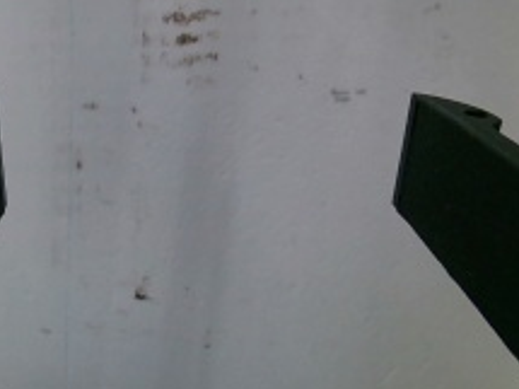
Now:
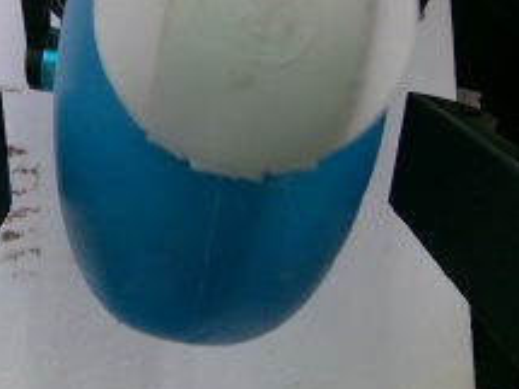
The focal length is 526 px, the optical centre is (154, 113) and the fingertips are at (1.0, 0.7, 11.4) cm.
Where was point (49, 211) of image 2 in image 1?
[231, 14]
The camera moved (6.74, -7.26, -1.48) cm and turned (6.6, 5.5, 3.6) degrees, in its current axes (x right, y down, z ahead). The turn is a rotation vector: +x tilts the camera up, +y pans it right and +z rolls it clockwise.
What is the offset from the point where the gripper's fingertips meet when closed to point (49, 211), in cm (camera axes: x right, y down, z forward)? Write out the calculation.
Match in image 1: (231, 14)
Lens distortion: small
With the camera's turn undone = (231, 14) rotated by (-6.6, -5.5, -3.6) degrees = (175, 73)
Disparity in y = 73 - 211 = -138 px
Pixels from centre = 73 - 113 = -40 px
Depth = (focal length * move down - pixels from centre * move ahead) / disparity = (526 * (-7.26) - (-40) * (-1.48)) / (-138) = (-3818.76 - 59.2) / (-138) = -3877.96 / (-138) = 28.1 cm
Right of the camera = (x - centre x) * depth / focal length = (49 - 154) * 28.1 / 526 = -5.6 cm
Down from the camera = (y - centre y) * depth / focal length = (211 - 113) * 28.1 / 526 = 5.2 cm
Offset = (right, down, depth) - fingertips = (-5.6, 5.2, 28.1) - (1.0, 0.7, 11.4) = (-6.6, 4.5, 16.7) cm
Between the fingers? no
